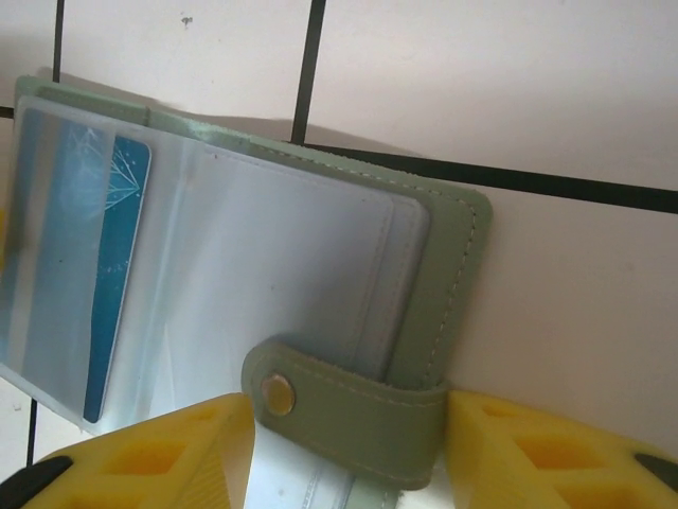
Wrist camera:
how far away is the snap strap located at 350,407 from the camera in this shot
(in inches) 3in
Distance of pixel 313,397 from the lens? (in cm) 9cm
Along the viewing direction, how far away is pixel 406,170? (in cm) 9cm
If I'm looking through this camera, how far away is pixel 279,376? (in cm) 9cm
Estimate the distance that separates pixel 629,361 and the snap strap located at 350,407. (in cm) 5cm
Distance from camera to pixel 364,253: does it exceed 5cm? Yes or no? yes
